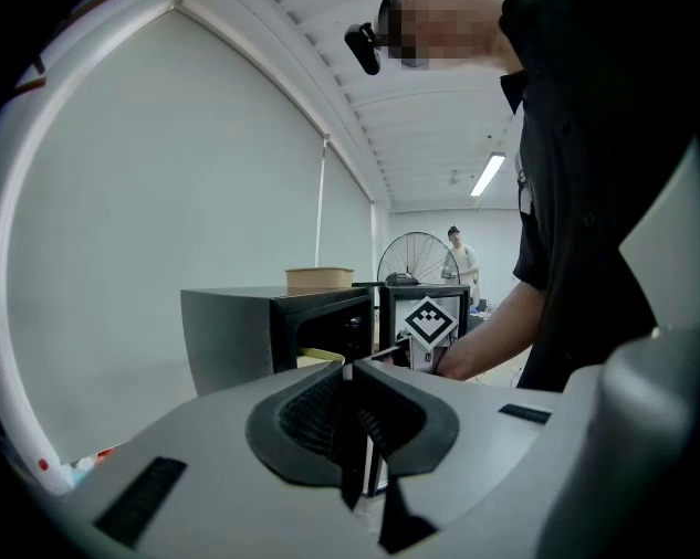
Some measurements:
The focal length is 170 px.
<question>What is the depth value of pixel (388,144) (meters)?</question>
<answer>It's 1.86 meters away.</answer>
<question>What is the depth value of pixel (467,235) (meters)?</question>
<answer>It's 3.15 meters away.</answer>
<question>What is the depth value of pixel (201,316) (meters)?</question>
<answer>It's 0.22 meters away.</answer>
<question>What is the depth value of pixel (474,242) (meters)?</question>
<answer>It's 3.08 meters away.</answer>
<question>What is the depth value of pixel (392,327) (meters)?</question>
<answer>It's 0.46 meters away.</answer>
<question>What is the depth value of pixel (487,252) (meters)?</question>
<answer>It's 2.98 meters away.</answer>
